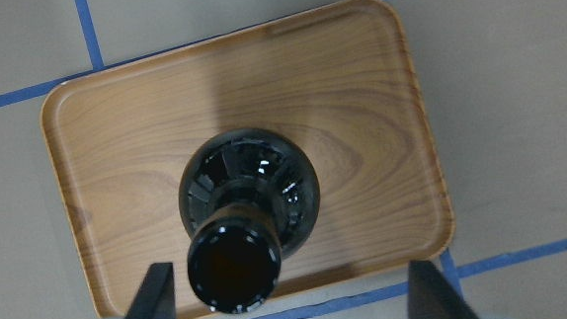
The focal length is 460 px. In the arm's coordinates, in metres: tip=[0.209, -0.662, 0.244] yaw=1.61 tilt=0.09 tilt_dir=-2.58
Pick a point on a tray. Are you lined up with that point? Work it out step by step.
Tray: at (322, 77)
Spot straight below the gripper: (281, 172)
Error right in the picture ~ 0.036 m
Error up in the picture ~ 0.083 m
Picture right, in the arm's axes = (cos(yaw), sin(yaw)) = (cos(1.61), sin(1.61)) = (-0.039, 0.999)
Picture up, in the arm's axes = (-sin(yaw), cos(yaw)) = (-0.999, -0.039)
Move = error right * picture right + error up * picture up = 0.036 * (-0.039, 0.999) + 0.083 * (-0.999, -0.039) = (-0.084, 0.033) m
Goal = tip + move = (0.209, -0.662) + (-0.084, 0.033) = (0.125, -0.629) m
Length of the move = sqrt((-0.084)**2 + 0.033**2) = 0.090 m
Lined up (within 0.02 m)? 0.090 >= 0.02, so no
